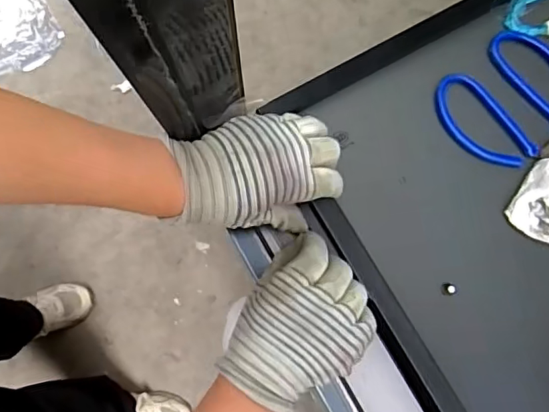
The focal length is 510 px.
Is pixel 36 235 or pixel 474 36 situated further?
pixel 36 235

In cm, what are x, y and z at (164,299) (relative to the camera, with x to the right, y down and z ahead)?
(-28.1, 23.7, 127.0)

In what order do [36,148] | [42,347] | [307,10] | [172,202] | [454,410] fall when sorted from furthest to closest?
[307,10] → [42,347] → [454,410] → [172,202] → [36,148]

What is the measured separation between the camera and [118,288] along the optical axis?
1.259m

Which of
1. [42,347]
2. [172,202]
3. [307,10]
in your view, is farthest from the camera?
[307,10]

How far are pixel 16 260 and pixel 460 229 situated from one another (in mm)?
1144

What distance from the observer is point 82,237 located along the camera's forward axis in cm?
127.2

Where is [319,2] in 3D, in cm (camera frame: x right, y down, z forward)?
(12.0, -56.3, 140.8)

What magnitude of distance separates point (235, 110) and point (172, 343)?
0.953 metres

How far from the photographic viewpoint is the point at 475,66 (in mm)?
463

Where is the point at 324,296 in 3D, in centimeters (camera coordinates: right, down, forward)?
(3.3, 6.2, 35.7)

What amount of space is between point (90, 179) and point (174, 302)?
1011mm

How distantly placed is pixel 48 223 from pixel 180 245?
13.74 inches

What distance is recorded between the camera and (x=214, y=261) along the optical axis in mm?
1289

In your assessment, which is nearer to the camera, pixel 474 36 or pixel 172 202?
pixel 172 202

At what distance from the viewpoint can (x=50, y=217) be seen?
1.269 m

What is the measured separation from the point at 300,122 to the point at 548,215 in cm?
21.1

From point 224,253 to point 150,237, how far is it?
206 mm

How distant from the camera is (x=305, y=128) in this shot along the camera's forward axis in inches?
14.80

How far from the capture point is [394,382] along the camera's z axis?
108.4 centimetres

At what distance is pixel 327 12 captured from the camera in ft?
4.557

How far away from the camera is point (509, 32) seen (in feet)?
1.525

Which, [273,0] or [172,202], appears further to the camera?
[273,0]
